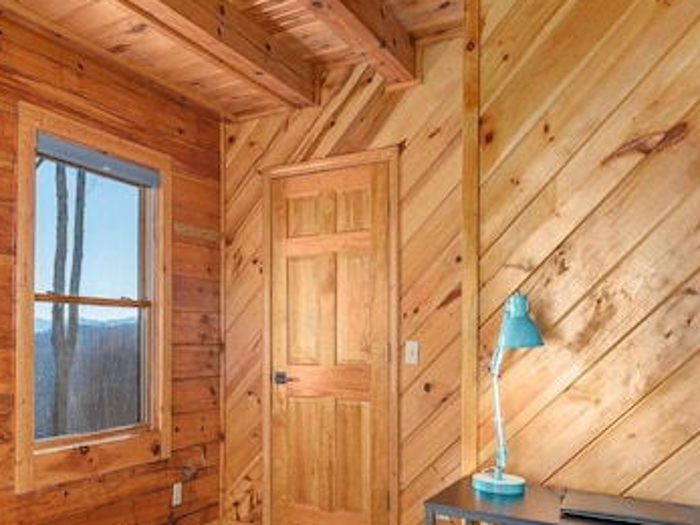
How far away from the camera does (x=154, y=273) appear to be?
354 cm

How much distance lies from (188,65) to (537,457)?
2.49 meters

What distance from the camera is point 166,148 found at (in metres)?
3.65

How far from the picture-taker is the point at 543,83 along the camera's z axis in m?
2.54

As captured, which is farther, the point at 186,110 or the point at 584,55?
the point at 186,110

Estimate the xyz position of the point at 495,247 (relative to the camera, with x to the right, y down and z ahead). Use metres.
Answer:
(0.52, -0.05, 2.54)

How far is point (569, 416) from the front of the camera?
7.79 feet

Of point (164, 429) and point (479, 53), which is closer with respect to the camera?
point (479, 53)

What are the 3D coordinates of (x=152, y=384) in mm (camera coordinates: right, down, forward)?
(-1114, 686, 3460)

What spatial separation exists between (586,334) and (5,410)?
2.31 meters

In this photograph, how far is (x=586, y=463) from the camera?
233 centimetres

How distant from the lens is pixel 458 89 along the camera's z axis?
3565 millimetres

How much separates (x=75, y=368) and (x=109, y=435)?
1.34 ft

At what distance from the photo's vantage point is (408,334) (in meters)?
3.55

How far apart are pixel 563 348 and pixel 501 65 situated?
1063 millimetres

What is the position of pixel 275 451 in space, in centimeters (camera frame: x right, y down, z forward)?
(-45, 115, 382)

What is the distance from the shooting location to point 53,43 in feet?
9.63

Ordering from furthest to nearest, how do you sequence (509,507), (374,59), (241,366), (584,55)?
(241,366), (374,59), (584,55), (509,507)

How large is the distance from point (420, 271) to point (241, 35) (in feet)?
4.89

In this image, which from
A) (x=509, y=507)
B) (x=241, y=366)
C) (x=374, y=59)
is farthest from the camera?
(x=241, y=366)

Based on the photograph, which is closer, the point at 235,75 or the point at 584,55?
the point at 584,55

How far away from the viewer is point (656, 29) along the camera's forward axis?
243 cm

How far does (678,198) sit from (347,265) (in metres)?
1.79
